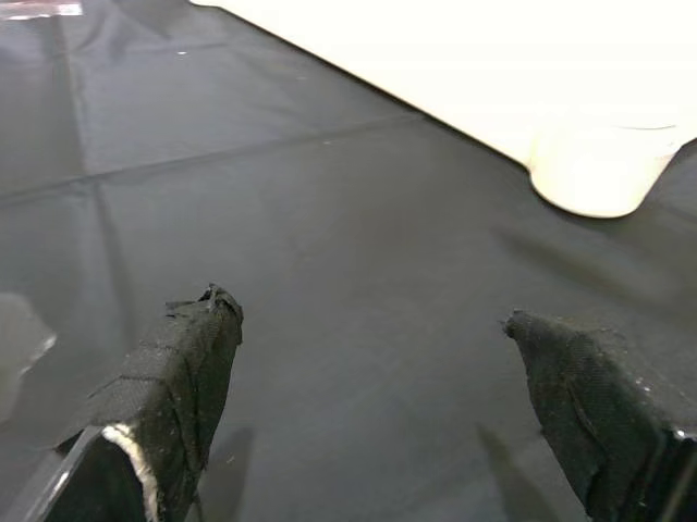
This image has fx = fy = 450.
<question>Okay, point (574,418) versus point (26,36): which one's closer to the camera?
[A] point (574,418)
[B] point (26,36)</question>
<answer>[A] point (574,418)</answer>
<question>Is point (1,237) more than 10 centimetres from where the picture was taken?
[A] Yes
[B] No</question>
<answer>[A] Yes</answer>
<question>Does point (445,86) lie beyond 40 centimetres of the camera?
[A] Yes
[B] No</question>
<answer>[B] No</answer>
